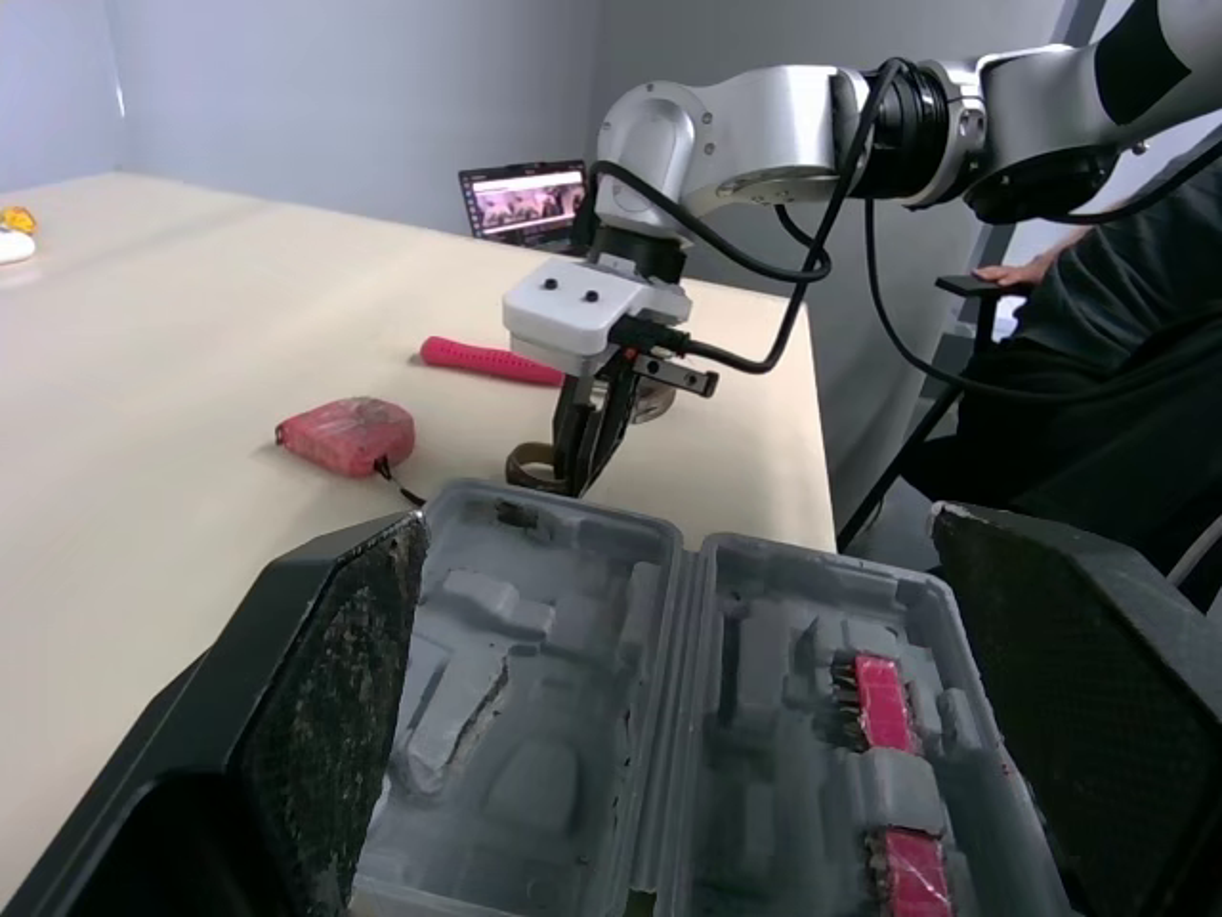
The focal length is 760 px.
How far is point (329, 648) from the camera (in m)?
0.069
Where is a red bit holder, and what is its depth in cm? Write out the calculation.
Location: (867, 686)
Edge pixels: (842, 716), (906, 699)
Span in the image = √((906 − 842)² + (716 − 699)²) = 66 px
Physical span ≈ 2.4 cm
Depth = focal length × physical span ÷ span in the image = 760 × 2.4 ÷ 66 = 27.6 cm
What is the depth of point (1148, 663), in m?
0.061
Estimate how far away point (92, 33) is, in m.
0.828
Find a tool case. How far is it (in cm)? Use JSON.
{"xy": [625, 721], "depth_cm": 25.6}
